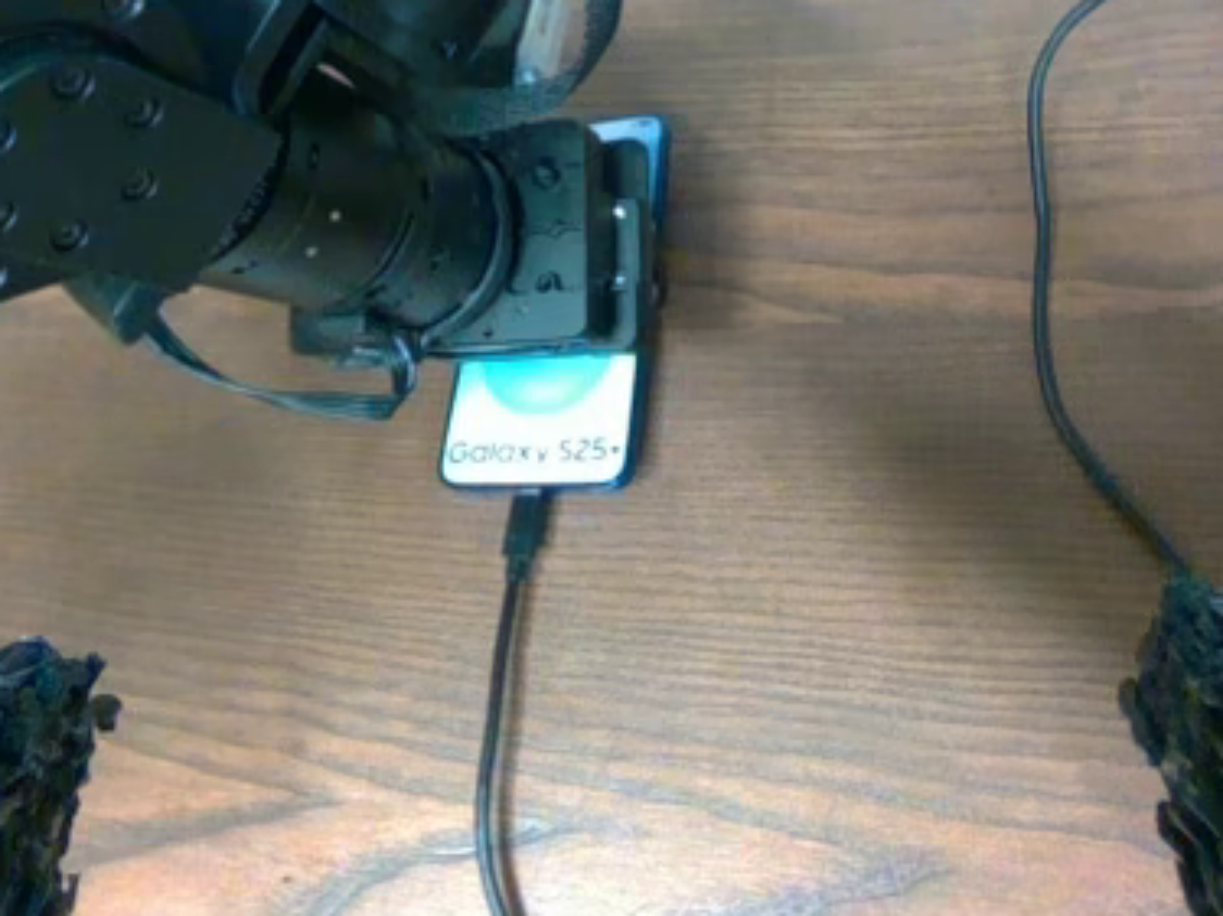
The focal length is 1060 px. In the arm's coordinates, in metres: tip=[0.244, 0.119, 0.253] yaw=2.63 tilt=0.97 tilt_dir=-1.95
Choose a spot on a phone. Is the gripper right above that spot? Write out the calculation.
Phone: at (543, 418)
Spot straight below the gripper: (741, 880)
Error right in the image ≈ -0.060 m
Error up in the image ≈ 0.149 m
Image right, in the arm's axes = (cos(yaw), sin(yaw)) = (cos(2.63), sin(2.63)) = (-0.872, 0.490)
Image up, in the arm's axes = (-sin(yaw), cos(yaw)) = (-0.490, -0.872)
Move = error right × image right + error up × image up = -0.060 × (-0.872, 0.490) + 0.149 × (-0.490, -0.872) = (-0.021, -0.159) m
Goal = tip + move = (0.244, 0.119) + (-0.021, -0.159) = (0.223, -0.040) m
Distance to move = √((-0.021)² + (-0.159)²) = 0.160 m
Lined up (within 0.02 m)? 0.160 ≥ 0.02, so no
